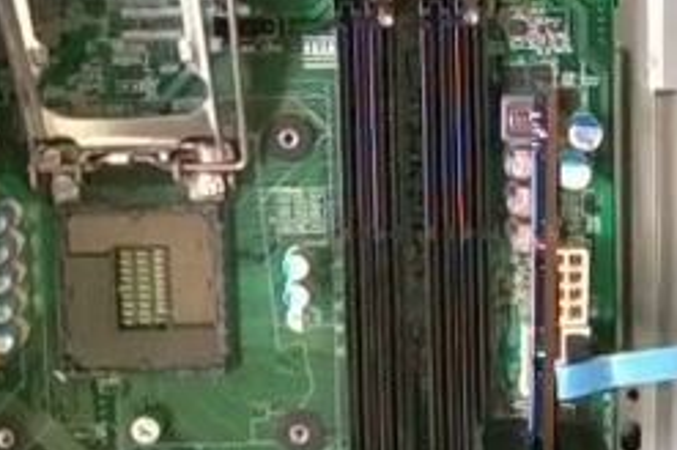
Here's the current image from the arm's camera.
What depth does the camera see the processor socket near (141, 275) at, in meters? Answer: It's 0.268m away.
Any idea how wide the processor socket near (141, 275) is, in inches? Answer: Roughly 1.6in.
